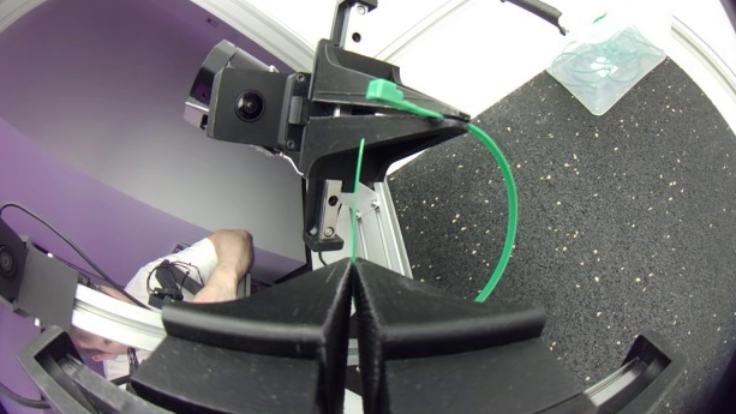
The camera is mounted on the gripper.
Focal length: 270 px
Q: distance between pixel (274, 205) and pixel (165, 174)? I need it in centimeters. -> 79.3 centimeters
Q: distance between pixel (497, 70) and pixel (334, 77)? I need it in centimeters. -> 45.0 centimeters
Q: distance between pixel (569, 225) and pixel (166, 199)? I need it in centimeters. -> 161.1 centimeters
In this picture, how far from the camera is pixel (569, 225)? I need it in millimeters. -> 271 millimeters
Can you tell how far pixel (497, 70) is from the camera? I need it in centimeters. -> 42.6 centimeters
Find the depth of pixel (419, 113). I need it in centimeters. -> 8.7 centimeters
